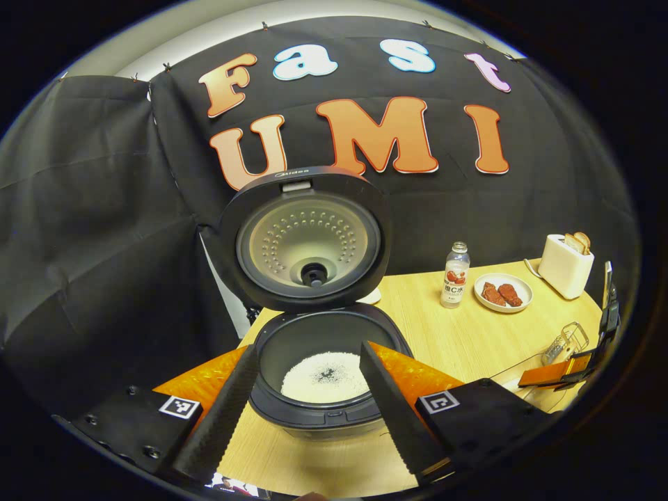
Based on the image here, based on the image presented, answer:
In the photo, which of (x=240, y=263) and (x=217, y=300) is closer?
(x=240, y=263)

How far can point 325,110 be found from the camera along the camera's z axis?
0.565m

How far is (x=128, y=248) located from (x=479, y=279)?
114.4 cm

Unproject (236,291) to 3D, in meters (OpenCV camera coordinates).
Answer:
(-0.479, 0.232, 1.013)

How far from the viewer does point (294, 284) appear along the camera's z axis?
349 mm

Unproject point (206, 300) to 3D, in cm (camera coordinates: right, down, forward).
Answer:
(-58.3, 26.7, 87.9)

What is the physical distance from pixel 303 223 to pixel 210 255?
0.845 metres

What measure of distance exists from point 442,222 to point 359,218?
0.552 meters

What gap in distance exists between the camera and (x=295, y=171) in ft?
0.769

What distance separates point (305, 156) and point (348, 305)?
1.783 feet

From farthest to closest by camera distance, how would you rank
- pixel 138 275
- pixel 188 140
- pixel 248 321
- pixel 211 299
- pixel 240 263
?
1. pixel 248 321
2. pixel 211 299
3. pixel 188 140
4. pixel 138 275
5. pixel 240 263

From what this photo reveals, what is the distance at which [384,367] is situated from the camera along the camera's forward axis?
0.108 metres

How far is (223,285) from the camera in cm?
100.3

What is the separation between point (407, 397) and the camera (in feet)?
0.248

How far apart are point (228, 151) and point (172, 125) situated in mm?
365

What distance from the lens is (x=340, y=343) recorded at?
1.239ft

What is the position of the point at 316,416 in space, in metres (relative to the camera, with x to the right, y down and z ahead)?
(-0.009, 0.207, 0.180)

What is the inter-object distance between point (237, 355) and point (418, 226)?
712 mm

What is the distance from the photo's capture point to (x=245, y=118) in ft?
2.048

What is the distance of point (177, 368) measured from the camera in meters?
0.582

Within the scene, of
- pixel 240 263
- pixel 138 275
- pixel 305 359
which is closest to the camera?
pixel 240 263

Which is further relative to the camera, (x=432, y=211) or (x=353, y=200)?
(x=432, y=211)
